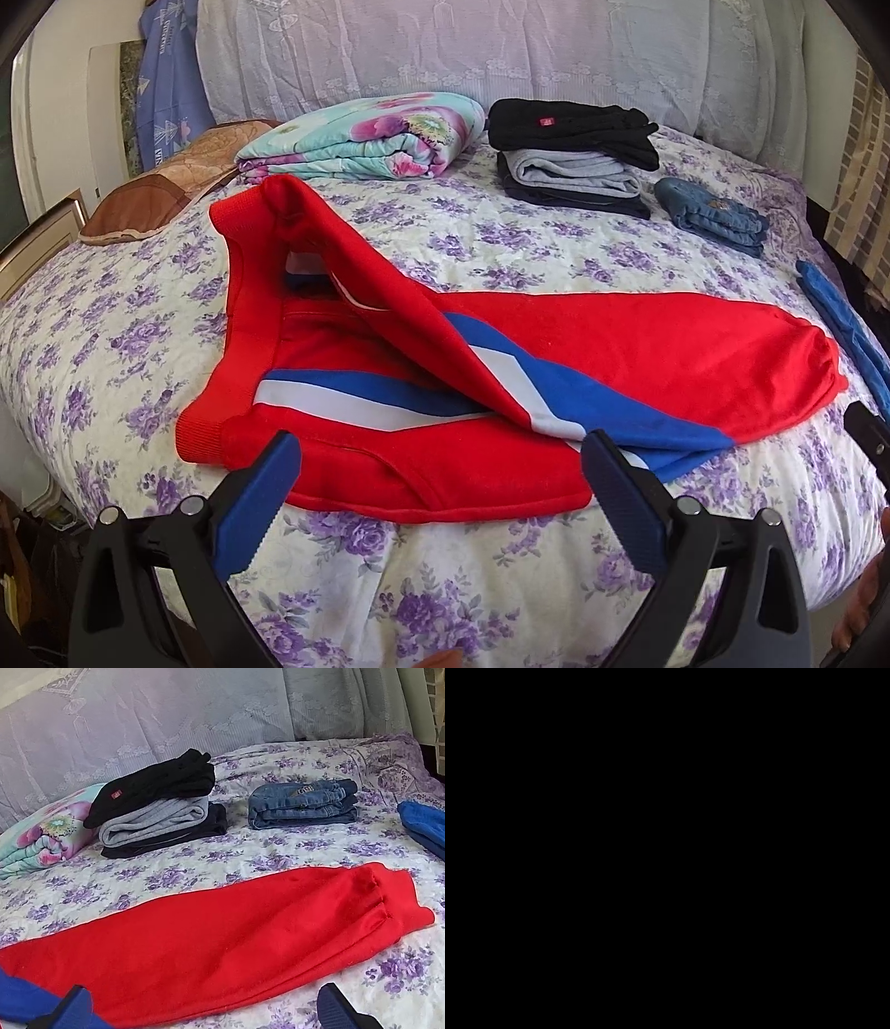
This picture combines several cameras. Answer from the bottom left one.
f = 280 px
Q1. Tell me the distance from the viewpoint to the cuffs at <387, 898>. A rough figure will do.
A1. Approximately 23 cm

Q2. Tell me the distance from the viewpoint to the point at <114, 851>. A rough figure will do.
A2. Approximately 57 cm

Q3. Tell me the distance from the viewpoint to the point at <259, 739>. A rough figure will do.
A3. Approximately 86 cm

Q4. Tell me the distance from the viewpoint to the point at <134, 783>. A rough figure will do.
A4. Approximately 57 cm

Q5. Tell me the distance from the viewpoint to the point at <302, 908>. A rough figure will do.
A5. Approximately 24 cm

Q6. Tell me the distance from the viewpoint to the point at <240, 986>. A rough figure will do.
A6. Approximately 19 cm

